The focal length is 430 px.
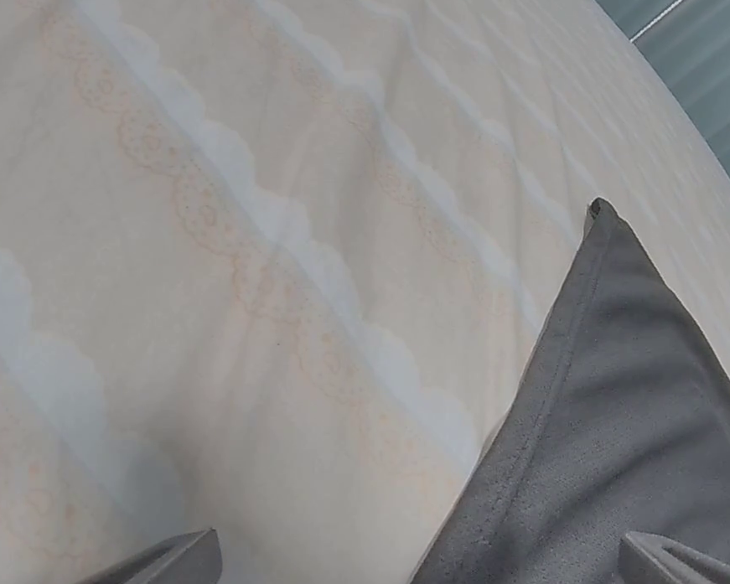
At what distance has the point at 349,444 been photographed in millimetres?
114

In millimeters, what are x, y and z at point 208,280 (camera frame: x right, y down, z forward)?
(-42, -4, 114)

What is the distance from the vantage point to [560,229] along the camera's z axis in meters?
0.223

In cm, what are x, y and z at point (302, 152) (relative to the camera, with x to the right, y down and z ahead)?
(-2.2, -4.9, 15.0)

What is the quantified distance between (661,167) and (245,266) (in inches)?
19.87

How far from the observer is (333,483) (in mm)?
106

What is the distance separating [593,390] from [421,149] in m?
0.129

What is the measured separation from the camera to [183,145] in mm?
128

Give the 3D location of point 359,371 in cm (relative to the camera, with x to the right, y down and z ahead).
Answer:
(-0.2, 2.3, 12.5)

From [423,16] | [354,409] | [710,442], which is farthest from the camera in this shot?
[423,16]

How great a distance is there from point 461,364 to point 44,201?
5.30 inches

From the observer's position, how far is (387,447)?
0.390 ft

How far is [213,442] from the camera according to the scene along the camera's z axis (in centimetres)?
9.7

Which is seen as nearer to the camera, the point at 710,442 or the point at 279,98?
the point at 279,98

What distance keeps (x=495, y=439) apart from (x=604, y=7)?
163.0 centimetres

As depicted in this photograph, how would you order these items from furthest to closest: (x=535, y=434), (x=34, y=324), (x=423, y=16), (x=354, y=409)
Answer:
(x=423, y=16) → (x=535, y=434) → (x=354, y=409) → (x=34, y=324)

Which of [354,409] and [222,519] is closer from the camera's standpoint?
[222,519]

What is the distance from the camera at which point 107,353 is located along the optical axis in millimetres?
93

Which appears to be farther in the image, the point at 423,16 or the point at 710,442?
the point at 423,16

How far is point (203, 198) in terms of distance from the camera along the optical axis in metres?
0.124

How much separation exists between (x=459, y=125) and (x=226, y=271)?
0.153 meters

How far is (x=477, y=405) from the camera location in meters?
0.142
